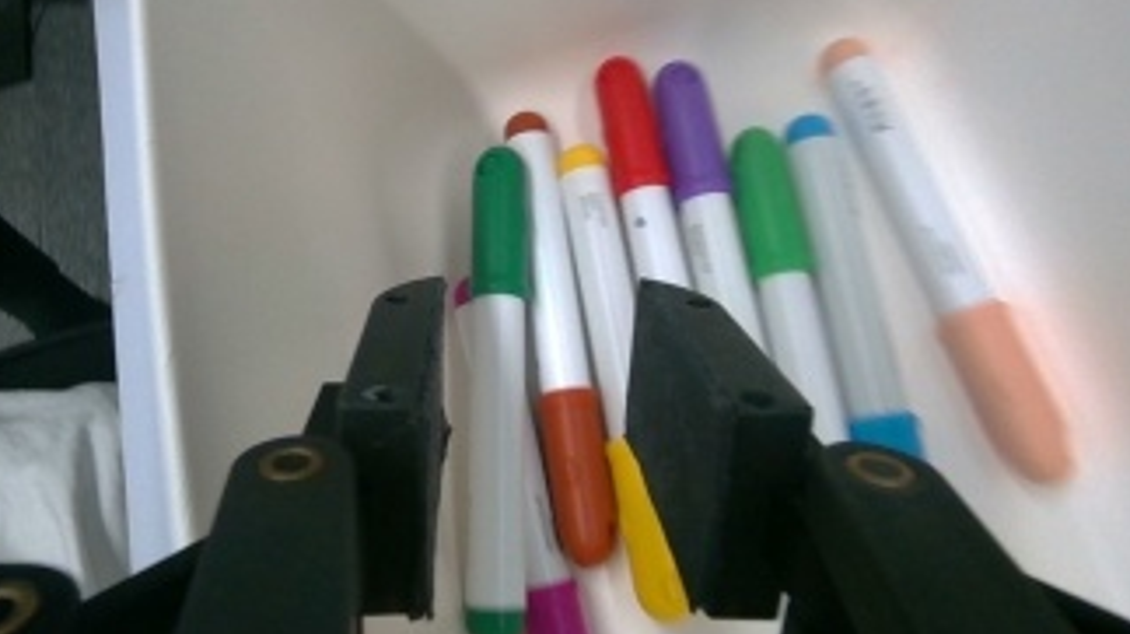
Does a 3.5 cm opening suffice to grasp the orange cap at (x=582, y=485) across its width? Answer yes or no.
Yes.
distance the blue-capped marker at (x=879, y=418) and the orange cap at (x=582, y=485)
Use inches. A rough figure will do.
Estimated: 3 in.
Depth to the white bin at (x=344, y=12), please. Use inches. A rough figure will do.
Roughly 7 in.
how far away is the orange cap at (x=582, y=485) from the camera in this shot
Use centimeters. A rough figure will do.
The camera is 20 cm from the orange cap at (x=582, y=485).
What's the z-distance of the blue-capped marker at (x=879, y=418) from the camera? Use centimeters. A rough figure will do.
The depth is 19 cm.
